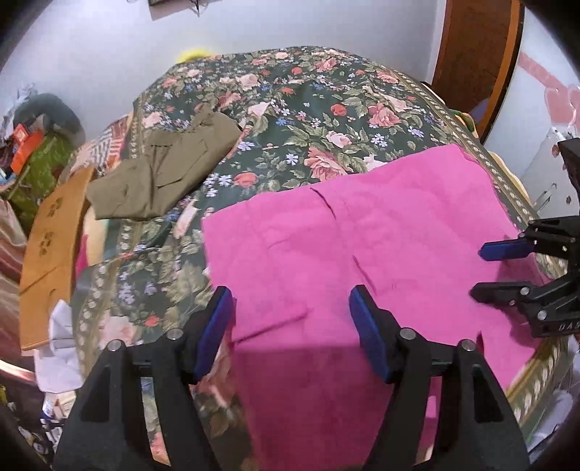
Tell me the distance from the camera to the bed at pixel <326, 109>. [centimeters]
Around 30.0 centimetres.
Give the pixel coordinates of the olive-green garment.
<159, 174>
